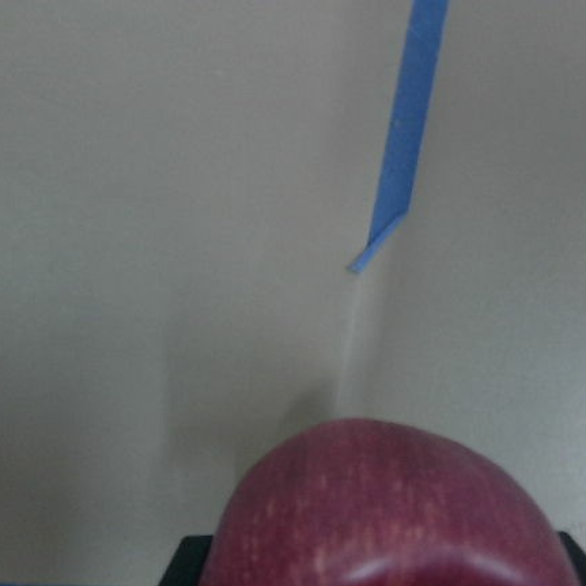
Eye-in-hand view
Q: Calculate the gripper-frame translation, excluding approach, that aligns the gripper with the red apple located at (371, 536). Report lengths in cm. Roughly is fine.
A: left 0 and up 2
